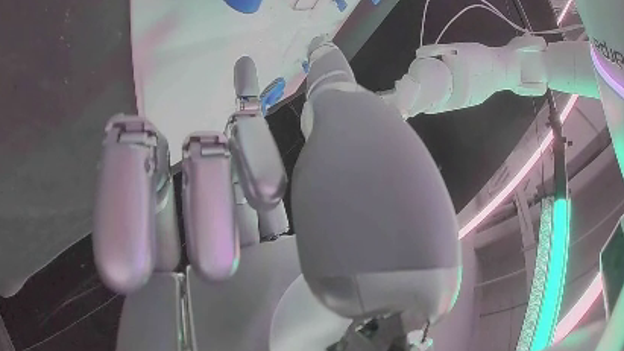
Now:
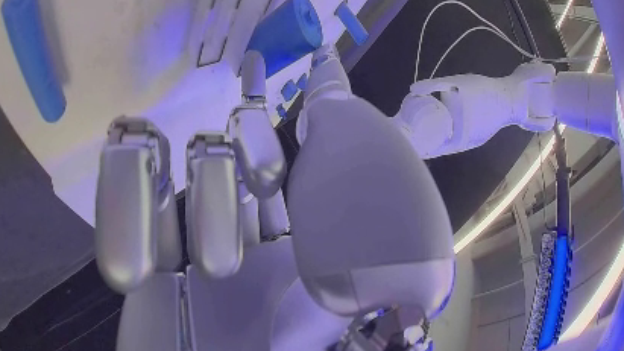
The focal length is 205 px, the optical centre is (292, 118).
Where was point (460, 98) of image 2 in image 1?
[459, 60]
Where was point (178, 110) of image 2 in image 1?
[244, 35]
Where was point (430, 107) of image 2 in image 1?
[433, 66]
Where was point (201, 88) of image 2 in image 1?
[263, 20]
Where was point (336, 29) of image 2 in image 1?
out of view
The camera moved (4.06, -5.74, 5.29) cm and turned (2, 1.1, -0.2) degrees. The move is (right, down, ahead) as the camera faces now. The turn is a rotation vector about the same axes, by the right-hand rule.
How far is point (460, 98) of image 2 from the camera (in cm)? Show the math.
In image 1: (459, 60)
Lens distortion: too large to triangulate
Depth by eye ≈ 26.9 cm
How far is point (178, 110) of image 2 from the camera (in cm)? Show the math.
In image 1: (244, 35)
Lens distortion: too large to triangulate
Depth by eye ≈ 15.6 cm
